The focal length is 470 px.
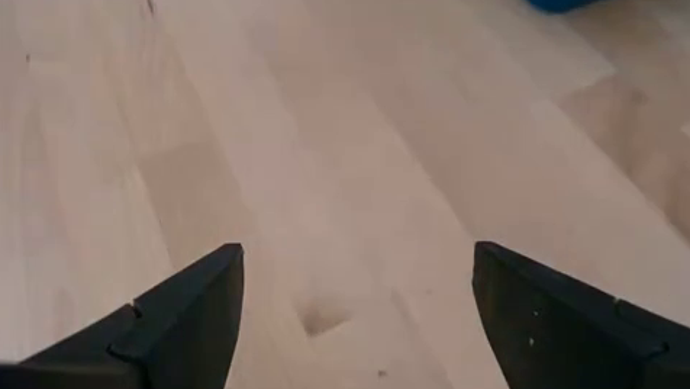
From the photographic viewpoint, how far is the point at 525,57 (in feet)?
0.97

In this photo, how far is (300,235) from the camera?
242mm

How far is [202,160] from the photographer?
0.860ft

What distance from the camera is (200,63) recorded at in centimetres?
29.6

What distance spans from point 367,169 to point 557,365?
0.616ft

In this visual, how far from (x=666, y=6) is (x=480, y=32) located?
12.6 centimetres

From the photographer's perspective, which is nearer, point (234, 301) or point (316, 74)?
point (234, 301)

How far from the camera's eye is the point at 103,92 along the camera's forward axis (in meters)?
0.28

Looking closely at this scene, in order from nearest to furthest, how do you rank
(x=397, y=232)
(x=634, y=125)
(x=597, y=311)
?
(x=597, y=311), (x=397, y=232), (x=634, y=125)

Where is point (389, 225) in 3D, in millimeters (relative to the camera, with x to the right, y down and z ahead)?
(22, 16, 244)

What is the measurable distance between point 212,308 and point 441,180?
0.631ft

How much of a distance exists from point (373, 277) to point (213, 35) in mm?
194

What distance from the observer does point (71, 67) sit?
11.61 inches

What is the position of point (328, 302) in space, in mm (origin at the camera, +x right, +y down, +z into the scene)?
(-8, 52, 226)

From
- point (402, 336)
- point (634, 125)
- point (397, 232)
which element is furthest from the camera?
point (634, 125)

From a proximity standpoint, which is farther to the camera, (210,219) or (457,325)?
(210,219)

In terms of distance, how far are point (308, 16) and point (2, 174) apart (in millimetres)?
212

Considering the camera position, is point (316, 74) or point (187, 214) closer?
point (187, 214)

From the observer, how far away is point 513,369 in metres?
0.09

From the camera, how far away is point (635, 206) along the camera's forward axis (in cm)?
24.9

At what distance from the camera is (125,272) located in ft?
0.76

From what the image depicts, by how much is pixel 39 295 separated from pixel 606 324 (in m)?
0.25

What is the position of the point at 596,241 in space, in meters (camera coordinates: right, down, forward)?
(0.125, 0.023, 0.241)
